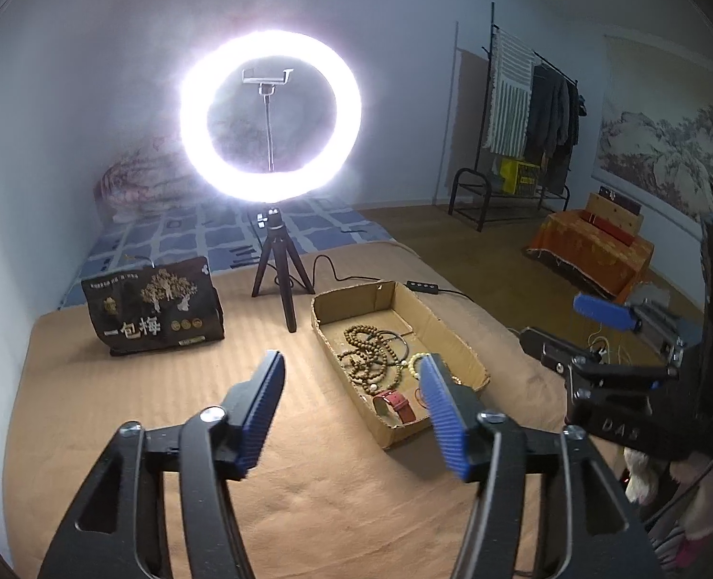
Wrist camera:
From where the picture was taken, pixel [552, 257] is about 147 cm away.
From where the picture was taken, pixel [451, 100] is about 180 cm away.
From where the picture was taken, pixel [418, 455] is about 32 cm away.
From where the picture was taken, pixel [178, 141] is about 85 cm away.
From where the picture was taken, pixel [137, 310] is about 37 cm away.
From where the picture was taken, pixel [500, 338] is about 51 cm away.
